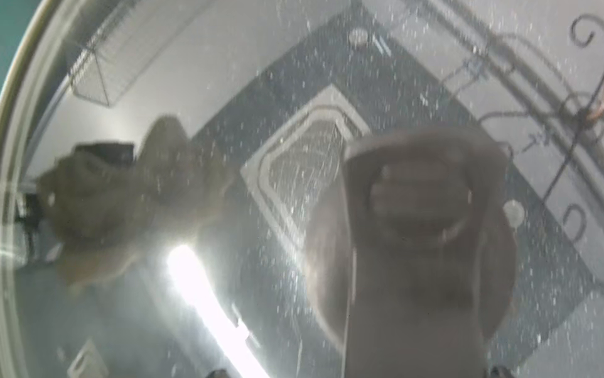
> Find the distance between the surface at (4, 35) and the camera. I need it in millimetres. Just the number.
282
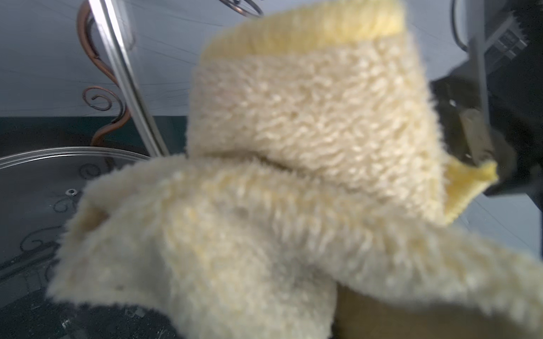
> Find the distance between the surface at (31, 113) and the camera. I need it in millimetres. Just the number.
399
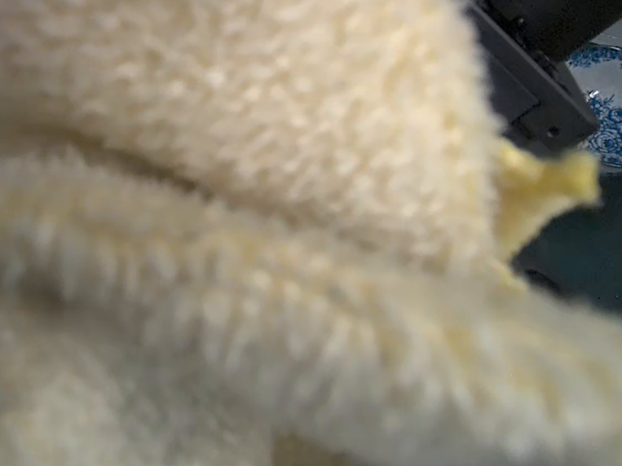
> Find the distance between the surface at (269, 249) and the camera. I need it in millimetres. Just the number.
51
